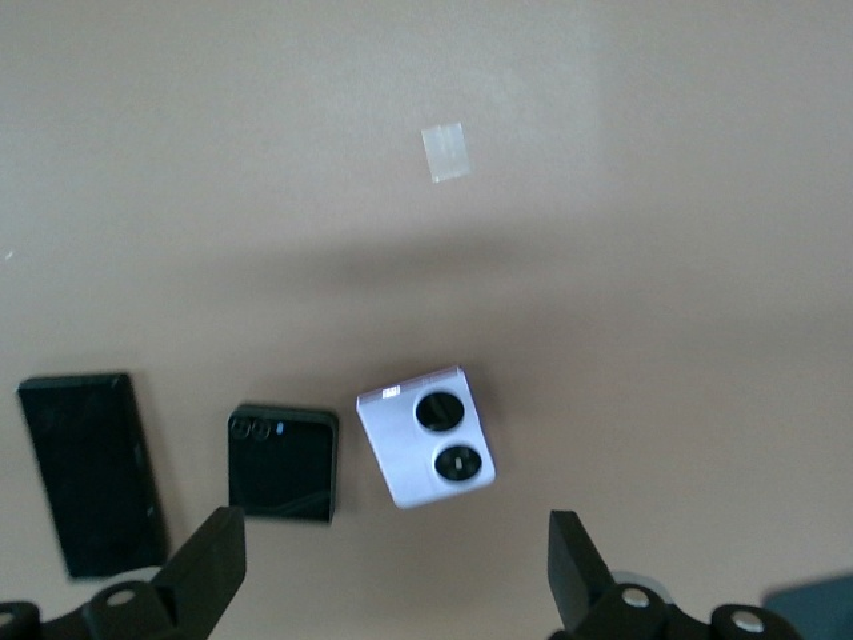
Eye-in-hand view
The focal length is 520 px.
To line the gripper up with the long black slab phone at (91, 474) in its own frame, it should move 8.8 inches to the left and 2.2 inches down.
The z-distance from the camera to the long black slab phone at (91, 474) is 13.9 inches.
